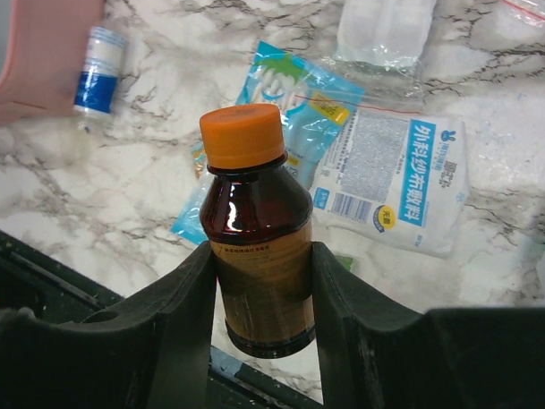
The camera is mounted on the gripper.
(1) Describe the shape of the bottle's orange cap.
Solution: round, short cylinder
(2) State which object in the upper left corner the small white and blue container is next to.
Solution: the pink container
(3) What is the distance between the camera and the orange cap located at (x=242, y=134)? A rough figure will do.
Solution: ~4 inches
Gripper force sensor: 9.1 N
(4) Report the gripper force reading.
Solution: 9.1 N
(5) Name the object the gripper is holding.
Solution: a brown bottle
